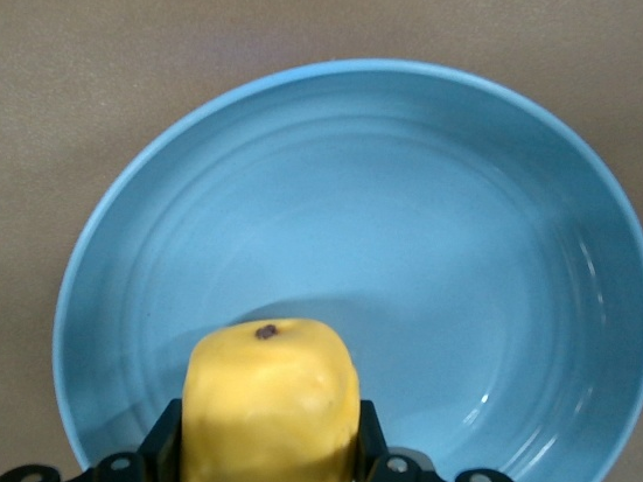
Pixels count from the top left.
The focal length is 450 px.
1. Distance from camera to the light-blue plate at (453, 270) minus distance to the point at (187, 16): what is it?
[A] 4.9 centimetres
[B] 3.4 centimetres
[C] 2.3 centimetres
[C] 2.3 centimetres
2. Distance from camera to the point at (577, 313) minus distance to the point at (307, 440): what is it?
[A] 11.1 centimetres
[B] 4.2 centimetres
[C] 6.8 centimetres
[D] 2.5 centimetres
[B] 4.2 centimetres
3. Which is more close to camera, the potato at (270, 410) or the point at (500, 340)?
[A] the potato at (270, 410)
[B] the point at (500, 340)
[A] the potato at (270, 410)
4. I'd like the distance from the camera to the point at (295, 91).
[A] 12.9 centimetres
[B] 5.8 centimetres
[C] 3.9 centimetres
[D] 8.7 centimetres
[A] 12.9 centimetres
5. Which one's further back, the point at (355, 451) or the point at (567, 107)?
[A] the point at (355, 451)
[B] the point at (567, 107)
[B] the point at (567, 107)
6. how far the light-blue plate at (453, 270) from the potato at (270, 410)
[A] 8.3 centimetres
[B] 5.1 centimetres
[A] 8.3 centimetres
7. Estimate the true distance between the point at (567, 107) and the point at (295, 91).
[A] 9.7 centimetres
[B] 14.8 centimetres
[A] 9.7 centimetres
